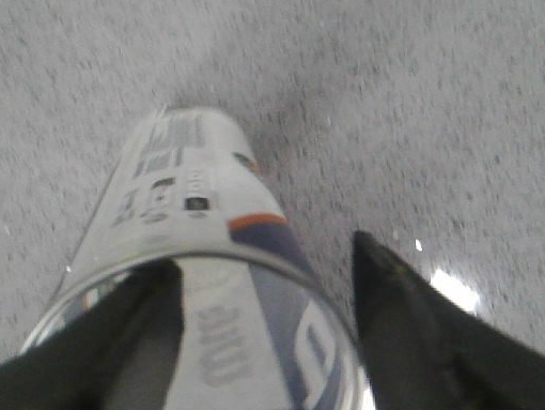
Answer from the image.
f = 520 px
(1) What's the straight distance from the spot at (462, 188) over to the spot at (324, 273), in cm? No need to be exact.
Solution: About 9cm.
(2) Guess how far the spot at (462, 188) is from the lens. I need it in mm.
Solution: About 303mm.
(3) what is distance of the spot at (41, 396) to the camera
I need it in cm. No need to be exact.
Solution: About 7cm.
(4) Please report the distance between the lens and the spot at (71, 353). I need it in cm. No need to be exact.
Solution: About 8cm.
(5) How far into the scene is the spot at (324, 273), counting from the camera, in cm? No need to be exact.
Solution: About 31cm.
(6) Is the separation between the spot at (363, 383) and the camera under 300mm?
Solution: Yes.
